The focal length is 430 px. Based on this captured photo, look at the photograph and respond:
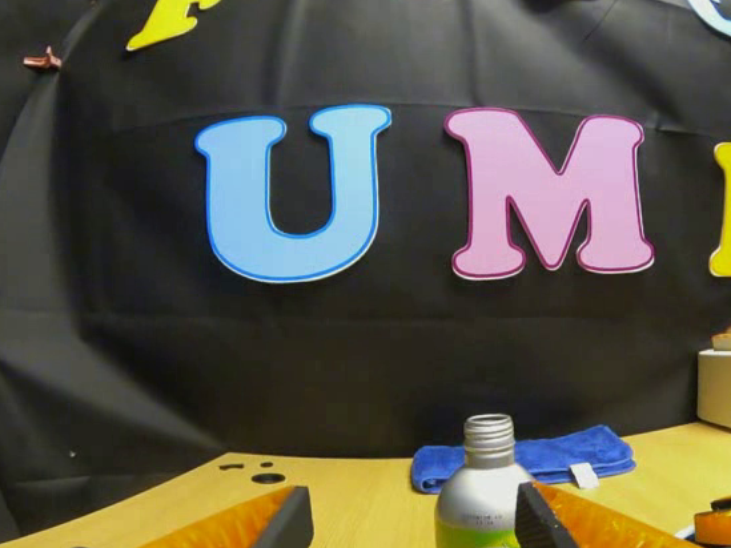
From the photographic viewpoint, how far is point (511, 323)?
594 mm

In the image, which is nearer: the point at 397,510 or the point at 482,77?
the point at 397,510

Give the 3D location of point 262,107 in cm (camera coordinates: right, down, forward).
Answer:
(-17.2, -30.8, 63.3)

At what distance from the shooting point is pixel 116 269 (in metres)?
0.647

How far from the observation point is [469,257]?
1.962 ft

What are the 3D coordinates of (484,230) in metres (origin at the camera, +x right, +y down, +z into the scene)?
(0.170, -0.073, 0.597)

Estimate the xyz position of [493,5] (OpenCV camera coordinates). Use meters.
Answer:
(0.213, -0.563, 0.608)

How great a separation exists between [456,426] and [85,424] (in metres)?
0.684

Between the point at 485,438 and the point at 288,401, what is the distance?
0.484 metres

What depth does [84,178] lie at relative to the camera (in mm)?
663

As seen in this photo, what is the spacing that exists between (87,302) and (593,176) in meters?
0.889

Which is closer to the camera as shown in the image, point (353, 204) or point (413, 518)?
point (413, 518)

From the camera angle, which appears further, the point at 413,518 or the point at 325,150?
the point at 325,150

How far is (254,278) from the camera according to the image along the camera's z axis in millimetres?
621

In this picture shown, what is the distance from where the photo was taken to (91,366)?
642 millimetres

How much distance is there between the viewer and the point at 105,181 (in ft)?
2.156

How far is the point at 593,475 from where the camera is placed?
1.438 ft

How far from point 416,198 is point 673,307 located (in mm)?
472

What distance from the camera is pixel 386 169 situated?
613 millimetres

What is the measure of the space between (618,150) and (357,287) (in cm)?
49.1

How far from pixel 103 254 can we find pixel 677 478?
96.8cm
